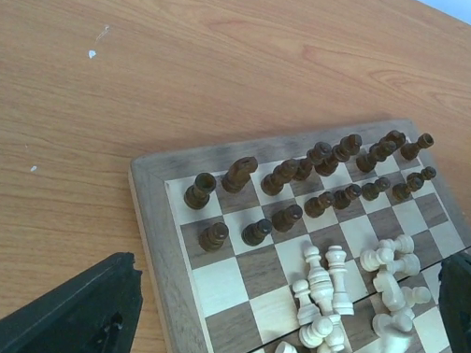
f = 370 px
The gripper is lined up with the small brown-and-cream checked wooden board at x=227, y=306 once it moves 4.0 centimetres to the left and 12.0 centimetres down.
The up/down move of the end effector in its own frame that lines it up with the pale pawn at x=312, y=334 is 13.5 centimetres down.
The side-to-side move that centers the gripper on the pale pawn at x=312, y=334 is 1.5 centimetres to the right.
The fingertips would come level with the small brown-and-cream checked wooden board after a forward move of 9.5 centimetres.
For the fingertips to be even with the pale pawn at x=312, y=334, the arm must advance 8.8 centimetres.
